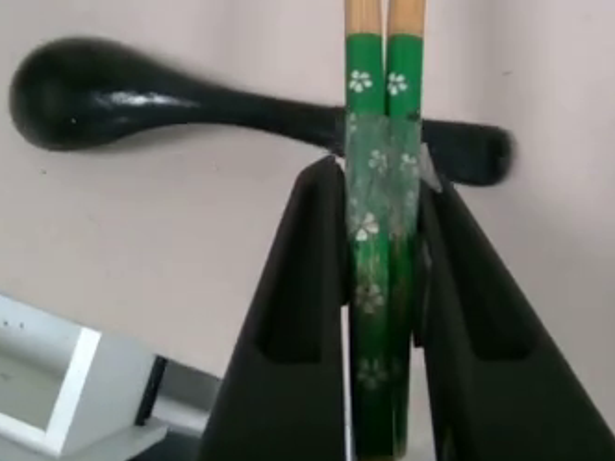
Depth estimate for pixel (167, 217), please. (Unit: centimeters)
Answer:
20.3cm.
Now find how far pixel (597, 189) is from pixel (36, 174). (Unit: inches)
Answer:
7.4in.
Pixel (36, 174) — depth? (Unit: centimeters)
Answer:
21.2cm.
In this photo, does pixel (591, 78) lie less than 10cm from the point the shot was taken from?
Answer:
No.
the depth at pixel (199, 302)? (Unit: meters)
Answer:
0.198m.
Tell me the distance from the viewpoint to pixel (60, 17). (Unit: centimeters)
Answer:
21.7cm.
